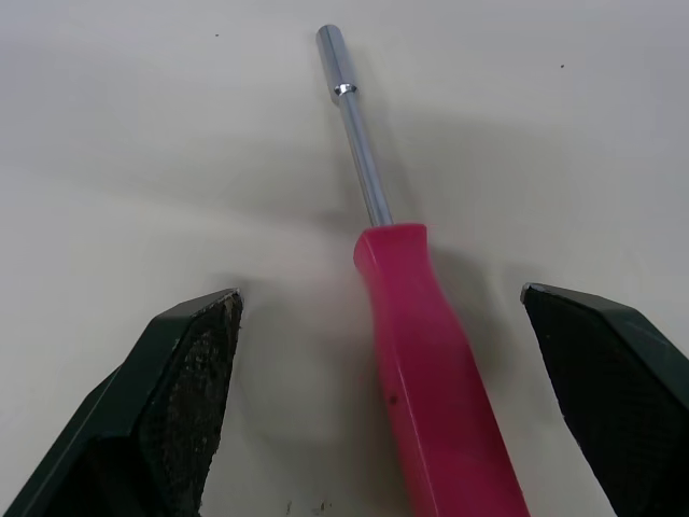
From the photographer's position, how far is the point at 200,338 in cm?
7.5

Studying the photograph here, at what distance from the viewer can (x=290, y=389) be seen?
9.7cm

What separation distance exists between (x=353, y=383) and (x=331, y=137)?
69 millimetres

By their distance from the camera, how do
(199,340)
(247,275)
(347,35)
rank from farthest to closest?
(347,35)
(247,275)
(199,340)

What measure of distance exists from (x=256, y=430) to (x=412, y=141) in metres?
0.088

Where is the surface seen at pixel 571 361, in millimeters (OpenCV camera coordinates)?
(42, 19, 81)

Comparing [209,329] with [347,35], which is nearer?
[209,329]

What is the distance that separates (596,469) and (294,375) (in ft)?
0.203

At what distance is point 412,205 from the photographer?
0.386 ft

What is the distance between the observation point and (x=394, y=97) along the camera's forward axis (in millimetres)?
131

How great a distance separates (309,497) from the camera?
0.290 feet

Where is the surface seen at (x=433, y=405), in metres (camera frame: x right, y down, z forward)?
(0.016, 0.028, 0.082)

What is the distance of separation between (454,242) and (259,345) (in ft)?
0.188

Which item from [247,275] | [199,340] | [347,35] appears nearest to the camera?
[199,340]

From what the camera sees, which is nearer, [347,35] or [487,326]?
[487,326]

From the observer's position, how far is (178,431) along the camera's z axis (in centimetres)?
6.5

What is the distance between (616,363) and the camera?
0.067m

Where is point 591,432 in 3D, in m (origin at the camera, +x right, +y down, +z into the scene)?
(0.043, 0.030, 0.074)

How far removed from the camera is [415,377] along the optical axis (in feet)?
0.276

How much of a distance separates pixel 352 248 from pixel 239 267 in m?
0.030

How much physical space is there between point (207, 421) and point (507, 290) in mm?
78

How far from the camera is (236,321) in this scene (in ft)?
0.298
